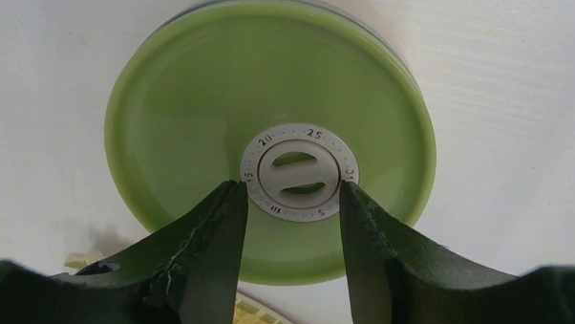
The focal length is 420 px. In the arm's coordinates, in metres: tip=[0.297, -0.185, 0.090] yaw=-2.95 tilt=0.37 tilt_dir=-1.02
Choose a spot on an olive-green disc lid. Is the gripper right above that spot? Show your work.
Olive-green disc lid: pixel (261, 65)
Spot straight below the gripper: (291, 190)
Gap right in the image ≈ -0.009 m
Gap up in the image ≈ 0.048 m
Image right, in the arm's axes = (cos(yaw), sin(yaw)) = (cos(-2.95), sin(-2.95)) = (-0.982, -0.190)
Image up, in the arm's axes = (-sin(yaw), cos(yaw)) = (0.190, -0.982)
Move = gap right × image right + gap up × image up = -0.009 × (-0.982, -0.190) + 0.048 × (0.190, -0.982) = (0.018, -0.045) m
Target = tip + move = (0.297, -0.185) + (0.018, -0.045) = (0.315, -0.230) m
Distance to move = √(0.018² + (-0.045)²) = 0.048 m
Lined up (within 0.02 m)? 0.048 ≥ 0.02, so no
